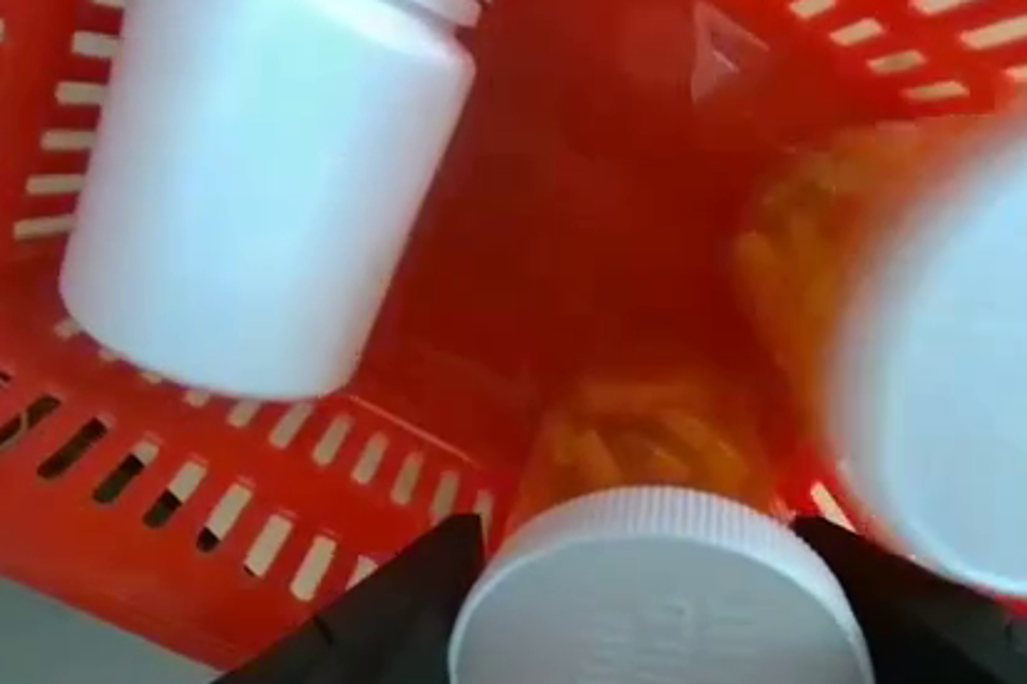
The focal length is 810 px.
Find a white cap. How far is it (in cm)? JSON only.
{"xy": [657, 682], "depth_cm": 8.0}
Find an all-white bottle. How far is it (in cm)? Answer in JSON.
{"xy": [272, 157], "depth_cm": 8.9}
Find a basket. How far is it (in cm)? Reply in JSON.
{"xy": [138, 431], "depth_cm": 11.3}
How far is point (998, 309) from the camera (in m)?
0.069
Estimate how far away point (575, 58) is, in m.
0.121
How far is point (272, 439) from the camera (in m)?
0.127
